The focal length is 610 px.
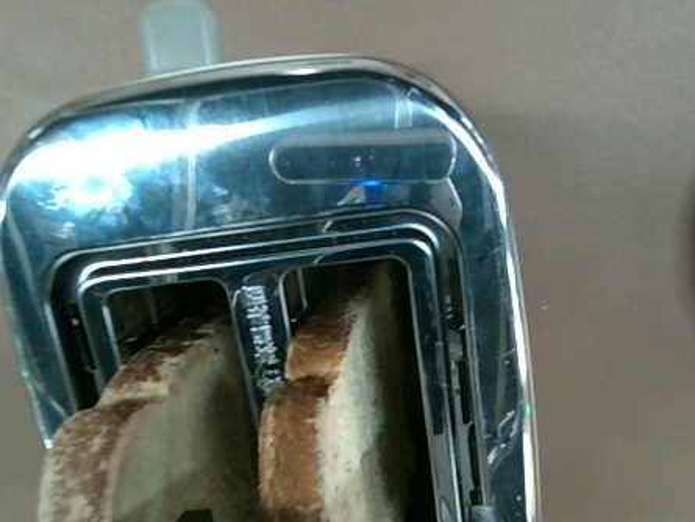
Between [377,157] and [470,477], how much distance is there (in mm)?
101

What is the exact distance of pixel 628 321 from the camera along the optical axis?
0.349 metres

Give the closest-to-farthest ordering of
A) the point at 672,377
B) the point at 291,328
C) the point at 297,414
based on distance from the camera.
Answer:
1. the point at 297,414
2. the point at 291,328
3. the point at 672,377

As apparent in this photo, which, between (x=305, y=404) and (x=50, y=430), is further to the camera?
(x=50, y=430)

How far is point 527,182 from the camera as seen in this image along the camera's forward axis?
1.107 ft

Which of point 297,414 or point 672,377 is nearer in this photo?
point 297,414

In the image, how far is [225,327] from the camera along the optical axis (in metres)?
0.197

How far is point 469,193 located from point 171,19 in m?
0.232

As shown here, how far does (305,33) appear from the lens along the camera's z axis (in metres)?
0.330

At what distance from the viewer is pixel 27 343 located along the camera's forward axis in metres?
0.181

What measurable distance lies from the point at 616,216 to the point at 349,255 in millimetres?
229

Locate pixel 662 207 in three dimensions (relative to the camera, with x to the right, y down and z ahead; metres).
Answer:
(0.178, -0.030, 0.335)

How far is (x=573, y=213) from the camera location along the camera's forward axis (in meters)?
0.339

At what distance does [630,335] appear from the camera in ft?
1.152

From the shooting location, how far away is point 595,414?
0.363 meters

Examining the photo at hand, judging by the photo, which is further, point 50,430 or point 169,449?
point 50,430

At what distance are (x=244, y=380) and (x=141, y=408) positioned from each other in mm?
42

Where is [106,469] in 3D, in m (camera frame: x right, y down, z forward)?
(-0.058, 0.051, 0.146)

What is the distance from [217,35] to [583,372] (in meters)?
0.283

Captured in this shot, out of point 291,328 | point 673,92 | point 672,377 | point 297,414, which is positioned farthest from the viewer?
point 672,377

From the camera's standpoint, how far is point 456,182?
0.162 m

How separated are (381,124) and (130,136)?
0.220 ft

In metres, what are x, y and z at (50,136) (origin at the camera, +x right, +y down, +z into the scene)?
(-0.079, -0.033, 0.169)
